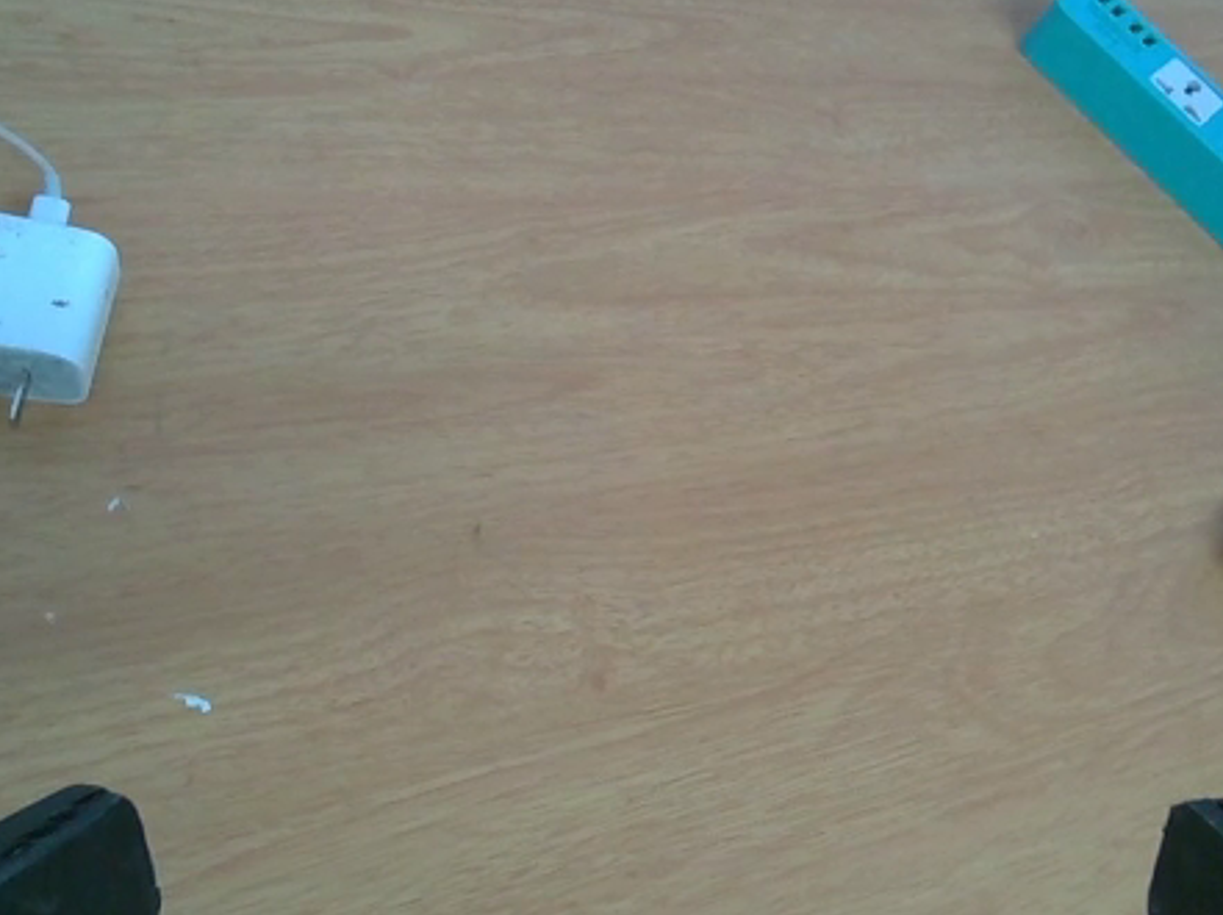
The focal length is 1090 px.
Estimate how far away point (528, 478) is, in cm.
34.3
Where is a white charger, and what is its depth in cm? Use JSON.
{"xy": [18, 309], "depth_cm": 28.4}
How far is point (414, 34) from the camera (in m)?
0.414
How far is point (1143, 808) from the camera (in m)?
0.365
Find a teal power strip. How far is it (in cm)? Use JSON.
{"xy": [1163, 109], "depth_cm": 51.8}
